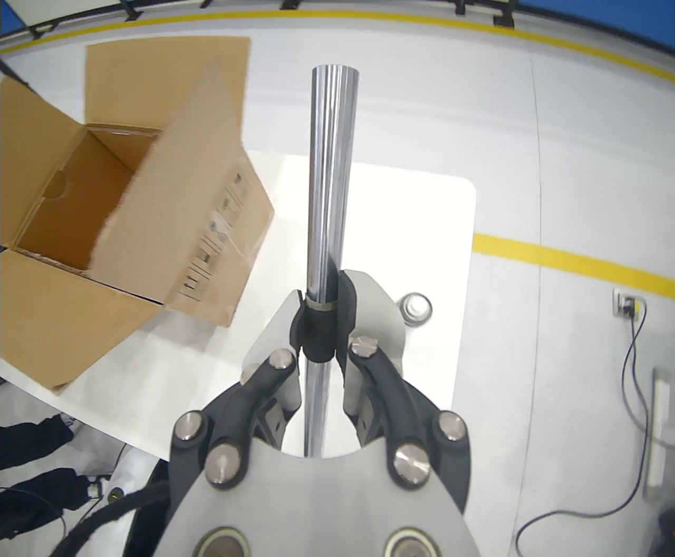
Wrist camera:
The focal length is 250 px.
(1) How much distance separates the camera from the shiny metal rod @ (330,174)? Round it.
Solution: 9 centimetres
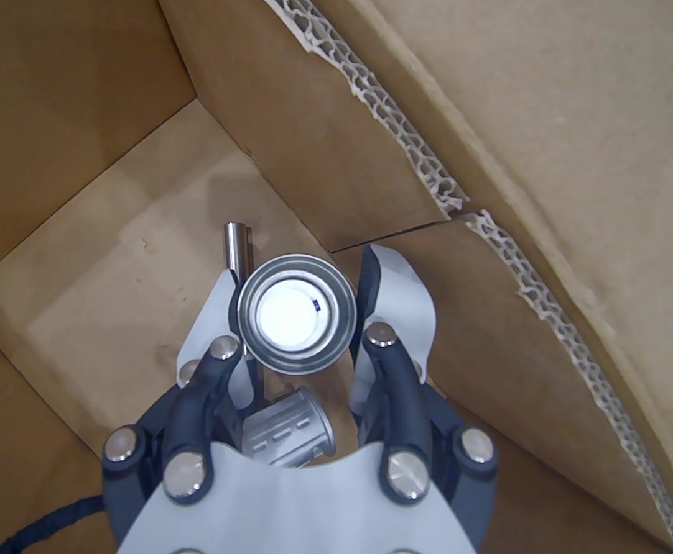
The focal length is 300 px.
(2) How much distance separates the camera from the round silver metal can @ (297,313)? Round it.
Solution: 10 centimetres
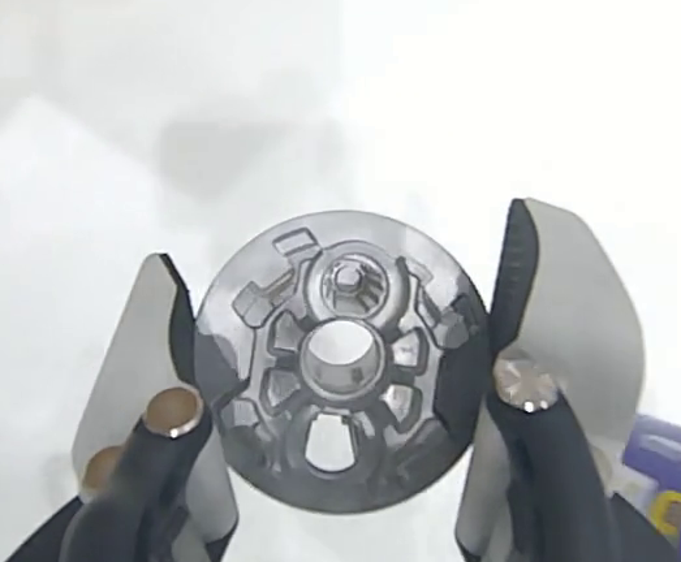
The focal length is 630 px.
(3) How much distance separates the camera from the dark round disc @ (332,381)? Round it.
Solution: 10 centimetres
